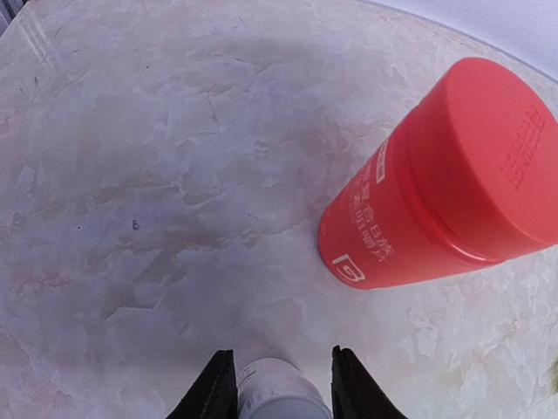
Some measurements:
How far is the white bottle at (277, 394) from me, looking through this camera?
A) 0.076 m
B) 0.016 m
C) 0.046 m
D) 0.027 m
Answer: A
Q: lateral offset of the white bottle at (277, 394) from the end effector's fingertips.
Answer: 0.002 m to the left.
